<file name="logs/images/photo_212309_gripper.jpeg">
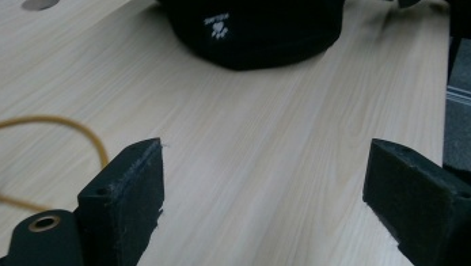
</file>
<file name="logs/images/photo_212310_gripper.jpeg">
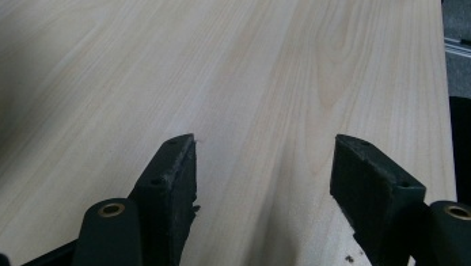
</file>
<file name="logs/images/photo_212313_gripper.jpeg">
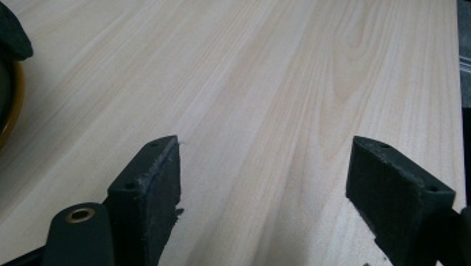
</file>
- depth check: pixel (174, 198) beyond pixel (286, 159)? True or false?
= False.
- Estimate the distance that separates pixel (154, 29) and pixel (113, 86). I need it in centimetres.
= 5.5
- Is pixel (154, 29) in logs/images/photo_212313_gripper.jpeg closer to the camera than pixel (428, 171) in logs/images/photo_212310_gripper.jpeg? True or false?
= False.
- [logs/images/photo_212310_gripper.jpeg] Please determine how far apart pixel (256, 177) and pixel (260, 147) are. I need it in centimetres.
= 1.7
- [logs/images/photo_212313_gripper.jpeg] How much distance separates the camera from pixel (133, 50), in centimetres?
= 19.0
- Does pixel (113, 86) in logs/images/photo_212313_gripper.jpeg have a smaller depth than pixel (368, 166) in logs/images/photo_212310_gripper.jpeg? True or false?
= False.
